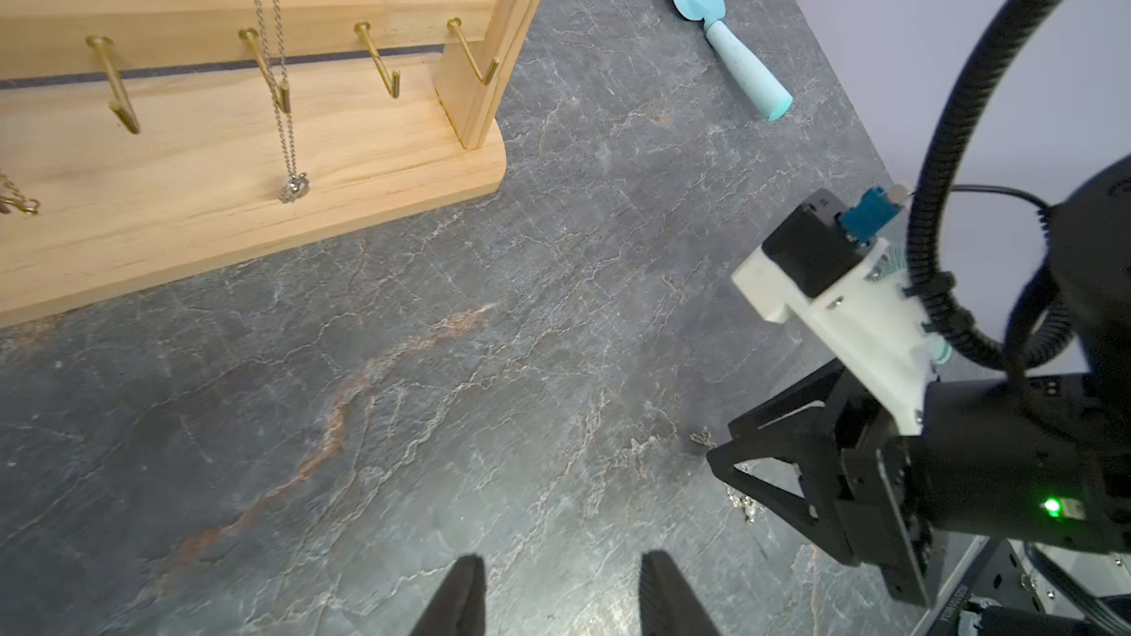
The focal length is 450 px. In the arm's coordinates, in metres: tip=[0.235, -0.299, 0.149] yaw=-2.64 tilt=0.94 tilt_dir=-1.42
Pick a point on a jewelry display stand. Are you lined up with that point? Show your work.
Jewelry display stand: at (160, 206)
Where the gripper would land if it went straight down: (432, 547)
Gap right in the image ≈ -0.130 m
Gap up in the image ≈ 0.128 m
Image right, in the arm's axes = (cos(yaw), sin(yaw)) = (cos(-2.64), sin(-2.64)) = (-0.877, -0.481)
Image up, in the arm's axes = (-sin(yaw), cos(yaw)) = (0.481, -0.877)
Move = gap right * image right + gap up * image up = -0.130 * (-0.877, -0.481) + 0.128 * (0.481, -0.877) = (0.176, -0.050) m
Goal = tip + move = (0.235, -0.299) + (0.176, -0.050) = (0.411, -0.349) m
Length of the move = sqrt(0.176^2 + (-0.050)^2) = 0.183 m
Lined up (within 0.02 m)? 0.183 >= 0.02, so no
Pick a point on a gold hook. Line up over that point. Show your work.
Gold hook: at (360, 28)
Where the gripper would land if it went straight down: (432, 547)
Gap right in the image ≈ -0.063 m
Gap up in the image ≈ 0.179 m
Image right, in the arm's axes = (cos(yaw), sin(yaw)) = (cos(-2.64), sin(-2.64)) = (-0.877, -0.481)
Image up, in the arm's axes = (-sin(yaw), cos(yaw)) = (0.481, -0.877)
Move = gap right * image right + gap up * image up = -0.063 * (-0.877, -0.481) + 0.179 * (0.481, -0.877) = (0.141, -0.127) m
Goal = tip + move = (0.235, -0.299) + (0.141, -0.127) = (0.376, -0.426) m
Length of the move = sqrt(0.141^2 + (-0.127)^2) = 0.190 m
Lined up before moving (within 0.02 m)? 0.190 >= 0.02, so no
